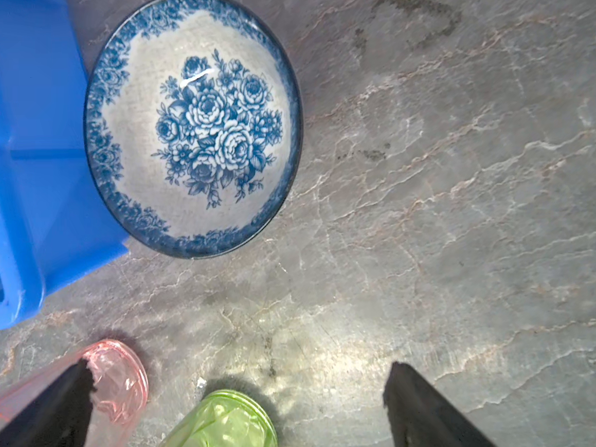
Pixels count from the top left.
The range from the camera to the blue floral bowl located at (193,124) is 201 millimeters.
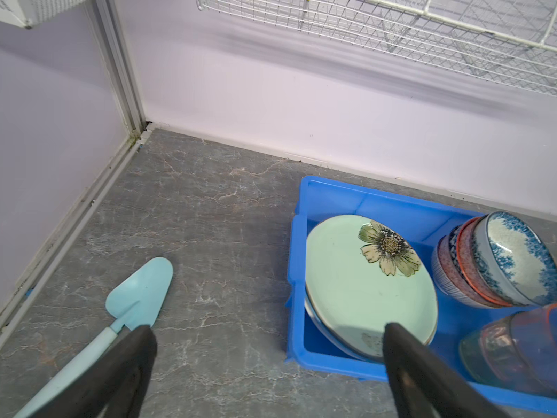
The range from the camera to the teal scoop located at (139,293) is 313 millimeters.
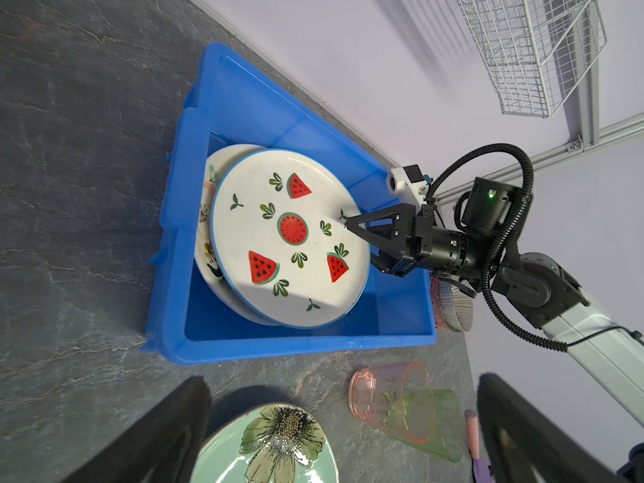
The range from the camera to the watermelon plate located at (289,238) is 322 millimeters.
